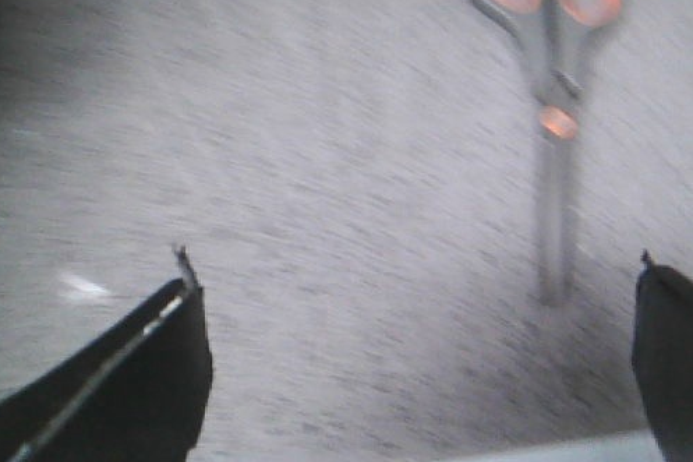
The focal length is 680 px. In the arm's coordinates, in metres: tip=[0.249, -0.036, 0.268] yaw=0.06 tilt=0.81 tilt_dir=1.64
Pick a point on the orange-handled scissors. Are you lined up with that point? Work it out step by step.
Orange-handled scissors: pixel (554, 80)
Where the gripper would land if lowered straight down: (430, 402)
Offset right in the image ≈ 0.060 m
Offset up in the image ≈ 0.132 m
Image right, in the arm's axes = (cos(yaw), sin(yaw)) = (cos(0.06), sin(0.06)) = (0.998, 0.060)
Image up, in the arm's axes = (-sin(yaw), cos(yaw)) = (-0.060, 0.998)
Move = offset right · image right + offset up · image up = 0.060 · (0.998, 0.060) + 0.132 · (-0.060, 0.998) = (0.052, 0.135) m
Goal = tip + move = (0.249, -0.036) + (0.052, 0.135) = (0.301, 0.099) m
Distance to move = √(0.052² + 0.135²) = 0.145 m
Lined up (within 0.02 m)? 0.145 ≥ 0.02, so no
